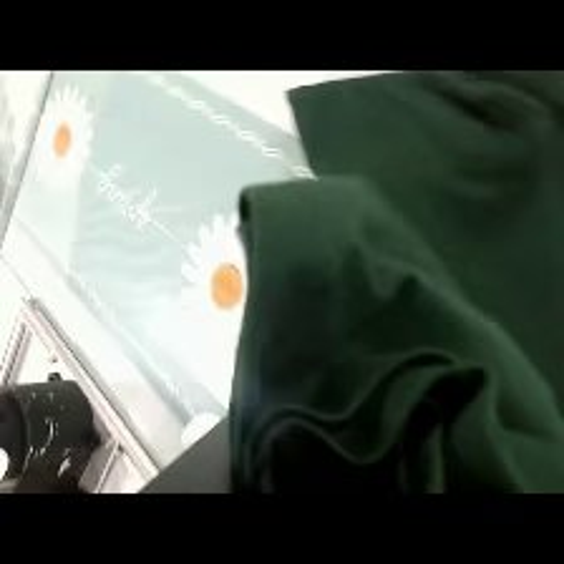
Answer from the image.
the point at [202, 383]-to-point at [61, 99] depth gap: 0.171 metres
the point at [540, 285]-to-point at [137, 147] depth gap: 0.254 metres
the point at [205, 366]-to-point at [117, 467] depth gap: 0.092 metres
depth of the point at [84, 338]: 0.664 metres
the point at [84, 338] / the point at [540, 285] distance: 0.485 metres
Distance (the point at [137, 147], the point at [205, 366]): 0.242 metres
